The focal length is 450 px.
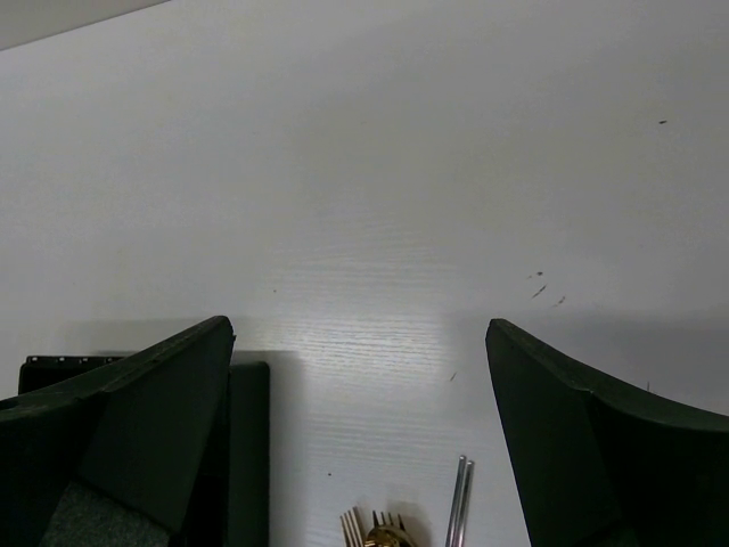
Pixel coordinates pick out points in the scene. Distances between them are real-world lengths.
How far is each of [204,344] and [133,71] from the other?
44.5cm

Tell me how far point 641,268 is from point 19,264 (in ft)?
1.904

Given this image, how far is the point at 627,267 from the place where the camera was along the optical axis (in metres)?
0.277

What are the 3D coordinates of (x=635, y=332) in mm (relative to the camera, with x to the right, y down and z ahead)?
(159, 38, 271)

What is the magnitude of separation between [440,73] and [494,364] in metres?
0.268

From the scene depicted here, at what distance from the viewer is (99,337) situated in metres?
0.420

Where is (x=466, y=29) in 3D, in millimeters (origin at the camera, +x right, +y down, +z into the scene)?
(69, -182, 336)

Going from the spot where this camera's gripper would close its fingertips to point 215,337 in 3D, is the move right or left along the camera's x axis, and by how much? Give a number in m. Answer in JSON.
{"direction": "left", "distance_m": 0.043}

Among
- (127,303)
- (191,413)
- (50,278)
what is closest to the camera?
(191,413)

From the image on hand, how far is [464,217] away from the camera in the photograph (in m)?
0.316

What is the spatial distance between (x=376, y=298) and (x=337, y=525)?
165 millimetres

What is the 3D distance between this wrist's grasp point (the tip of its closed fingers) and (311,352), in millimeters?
203

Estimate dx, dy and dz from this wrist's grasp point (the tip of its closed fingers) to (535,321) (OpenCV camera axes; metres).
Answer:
(0.111, 0.015, 0.142)

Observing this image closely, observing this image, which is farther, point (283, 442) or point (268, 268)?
point (268, 268)

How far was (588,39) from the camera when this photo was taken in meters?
0.304

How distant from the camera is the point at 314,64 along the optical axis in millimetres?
378

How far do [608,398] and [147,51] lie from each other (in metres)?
0.522

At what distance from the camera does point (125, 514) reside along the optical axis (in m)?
0.088

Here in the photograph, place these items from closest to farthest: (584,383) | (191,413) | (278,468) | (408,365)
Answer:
(584,383)
(191,413)
(408,365)
(278,468)

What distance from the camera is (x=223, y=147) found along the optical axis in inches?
15.73

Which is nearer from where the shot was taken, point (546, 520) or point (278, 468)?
point (546, 520)

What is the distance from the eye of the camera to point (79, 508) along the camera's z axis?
75 millimetres

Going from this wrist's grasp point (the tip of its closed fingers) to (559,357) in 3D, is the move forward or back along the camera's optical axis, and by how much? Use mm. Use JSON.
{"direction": "back", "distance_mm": 44}

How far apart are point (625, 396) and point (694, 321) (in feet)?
0.749

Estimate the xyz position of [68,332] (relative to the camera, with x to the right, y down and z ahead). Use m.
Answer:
(-0.301, 0.061, 0.435)

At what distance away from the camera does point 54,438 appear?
0.069 metres
